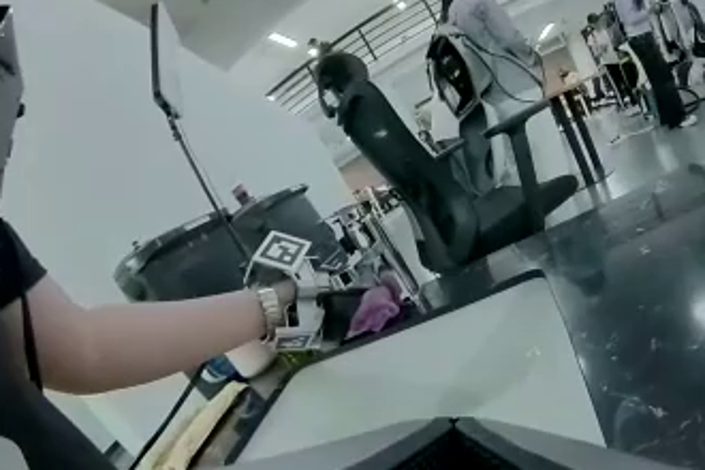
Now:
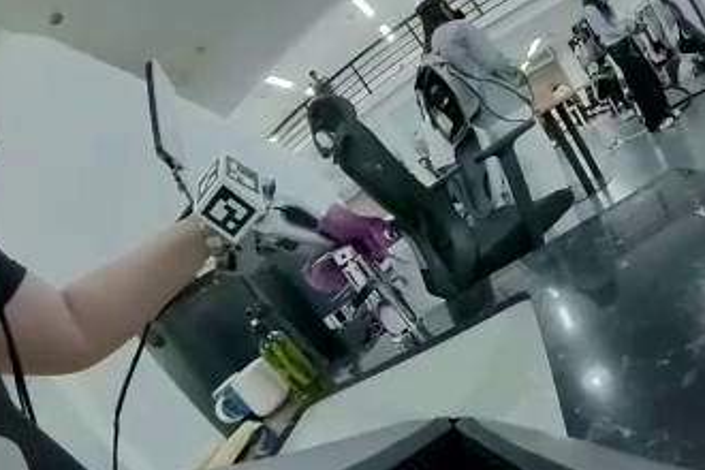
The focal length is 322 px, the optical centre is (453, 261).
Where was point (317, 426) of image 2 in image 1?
[306, 394]
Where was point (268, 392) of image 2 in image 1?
[255, 355]
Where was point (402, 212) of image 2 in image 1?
[403, 181]
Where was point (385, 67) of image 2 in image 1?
[393, 35]
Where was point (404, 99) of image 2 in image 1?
[410, 69]
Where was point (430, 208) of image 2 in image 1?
[432, 179]
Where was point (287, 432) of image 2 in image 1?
[274, 397]
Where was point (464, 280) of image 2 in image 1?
[462, 256]
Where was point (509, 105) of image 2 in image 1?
[520, 85]
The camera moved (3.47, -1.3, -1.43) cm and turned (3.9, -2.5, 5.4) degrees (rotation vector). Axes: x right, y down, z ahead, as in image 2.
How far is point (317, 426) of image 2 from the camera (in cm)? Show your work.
Match in image 1: (306, 394)
Lens distortion: too large to triangulate
Estimated depth ~ 44.0 cm
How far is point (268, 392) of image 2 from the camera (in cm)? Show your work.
Match in image 1: (255, 355)
Lens distortion: too large to triangulate
Estimated depth ~ 56.0 cm
